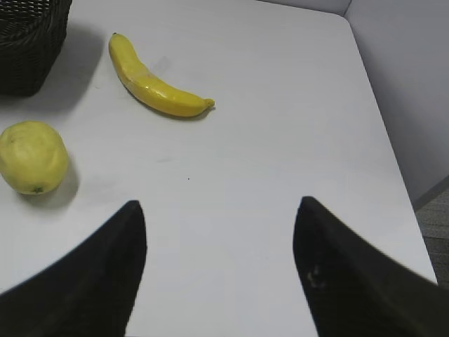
end effector to the lemon at [33, 152] axial	20.3 cm
sideways offset of the lemon at [33, 152] from fingertips	left by 17.4 cm
